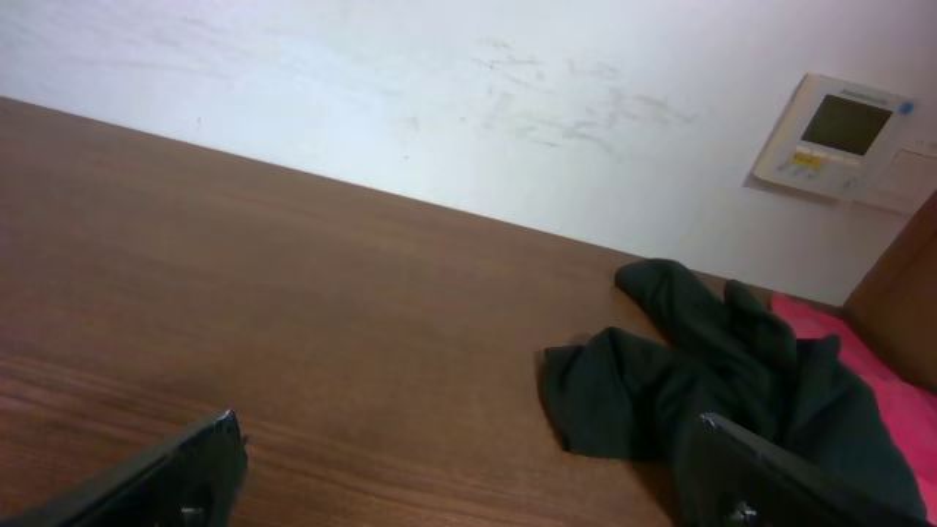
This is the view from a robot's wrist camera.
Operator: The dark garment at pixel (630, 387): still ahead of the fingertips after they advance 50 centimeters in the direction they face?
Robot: Nope
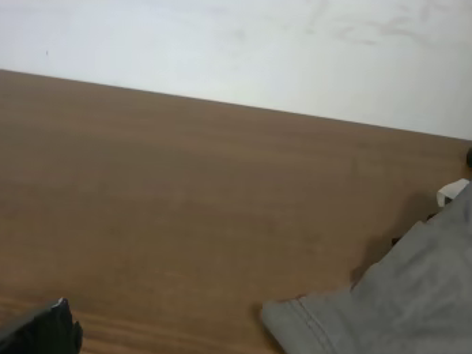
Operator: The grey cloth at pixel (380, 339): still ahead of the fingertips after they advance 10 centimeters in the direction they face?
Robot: Yep
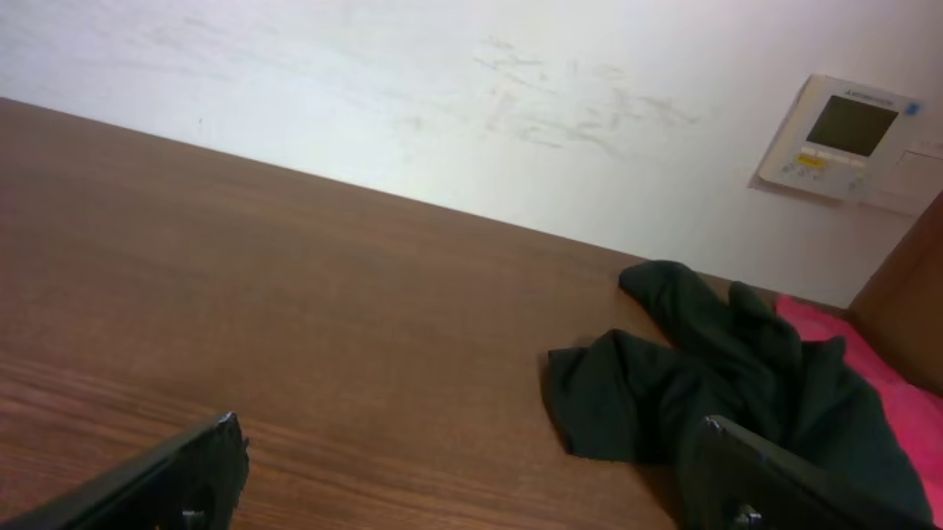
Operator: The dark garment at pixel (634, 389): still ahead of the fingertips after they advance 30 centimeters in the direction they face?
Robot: Nope
